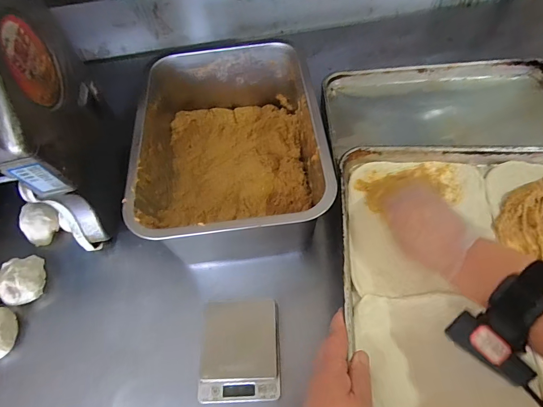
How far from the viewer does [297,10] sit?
0.836 metres

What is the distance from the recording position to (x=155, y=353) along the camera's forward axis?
0.502m

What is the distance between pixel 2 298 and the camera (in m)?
0.502

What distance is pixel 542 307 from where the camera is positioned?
11.02 inches

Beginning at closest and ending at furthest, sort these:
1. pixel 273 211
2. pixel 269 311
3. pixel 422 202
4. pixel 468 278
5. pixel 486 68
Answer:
1. pixel 468 278
2. pixel 422 202
3. pixel 269 311
4. pixel 273 211
5. pixel 486 68

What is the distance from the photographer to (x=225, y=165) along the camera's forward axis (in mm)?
597

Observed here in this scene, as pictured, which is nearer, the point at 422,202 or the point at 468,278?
the point at 468,278

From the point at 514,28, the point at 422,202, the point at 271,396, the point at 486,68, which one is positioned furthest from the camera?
the point at 514,28

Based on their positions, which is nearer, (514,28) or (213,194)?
(213,194)

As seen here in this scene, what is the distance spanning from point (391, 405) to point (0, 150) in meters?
0.465

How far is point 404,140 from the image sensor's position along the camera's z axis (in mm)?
577

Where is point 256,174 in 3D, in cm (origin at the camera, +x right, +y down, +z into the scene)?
(-2.5, -4.8, 56.8)

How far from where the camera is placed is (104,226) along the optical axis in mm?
526

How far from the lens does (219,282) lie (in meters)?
0.536

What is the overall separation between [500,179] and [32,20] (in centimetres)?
61.6

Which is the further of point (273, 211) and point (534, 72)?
point (534, 72)

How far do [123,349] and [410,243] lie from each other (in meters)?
0.415

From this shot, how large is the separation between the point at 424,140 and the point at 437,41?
0.351 m

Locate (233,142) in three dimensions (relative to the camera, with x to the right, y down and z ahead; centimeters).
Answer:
(-7.0, -11.1, 63.4)

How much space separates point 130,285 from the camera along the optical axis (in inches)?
21.43

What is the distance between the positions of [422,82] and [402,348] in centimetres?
46.0

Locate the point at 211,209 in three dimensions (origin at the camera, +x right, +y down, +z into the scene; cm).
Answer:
(-9.5, 0.9, 54.6)

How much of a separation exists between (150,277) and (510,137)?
623mm
